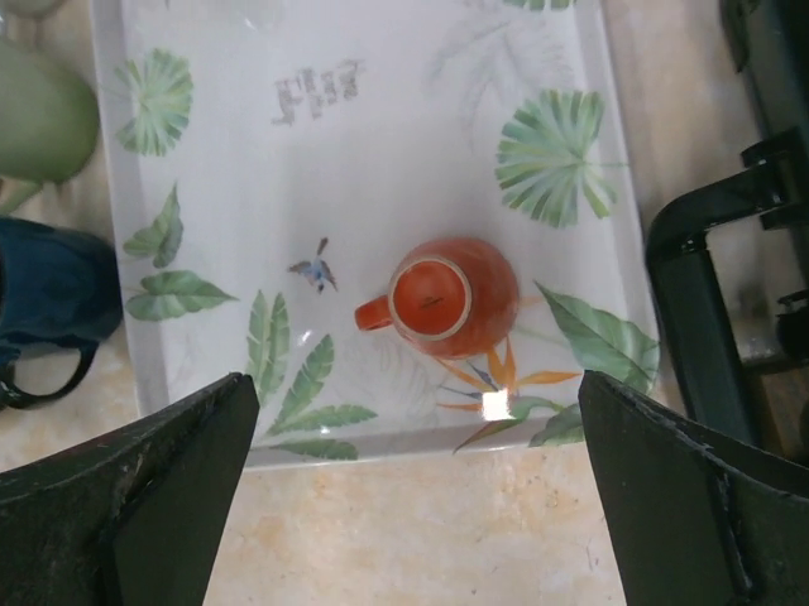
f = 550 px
1. If you cut the photo in half but wanted to keep the navy mug near (34,270), which half would you throw away, left or right?
Right.
2. If someone looked at this image through the back of the sheet, on which side of the navy mug near (34,270) would they see the orange mug near (448,303), right or left?
Left.
